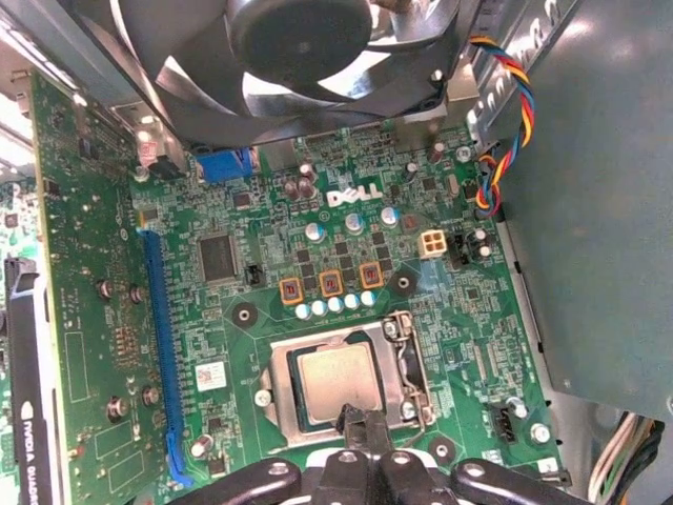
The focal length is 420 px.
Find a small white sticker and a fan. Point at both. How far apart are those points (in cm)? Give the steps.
Small white sticker: at (211, 378), depth ≈ 18.9 cm
Fan: at (363, 44), depth ≈ 11.4 cm
Gap across the image ≈ 13.0 cm
Depth gap = 18.9 − 11.4 = 7.5 cm
Total distance = √(gap across the image² + depth gap²) = √(13.0² + 7.5²) = 15.0 cm
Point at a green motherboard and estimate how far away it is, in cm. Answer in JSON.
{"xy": [258, 257], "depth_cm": 19.9}
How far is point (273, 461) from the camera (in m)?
0.10
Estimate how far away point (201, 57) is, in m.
0.12
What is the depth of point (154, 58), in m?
0.11
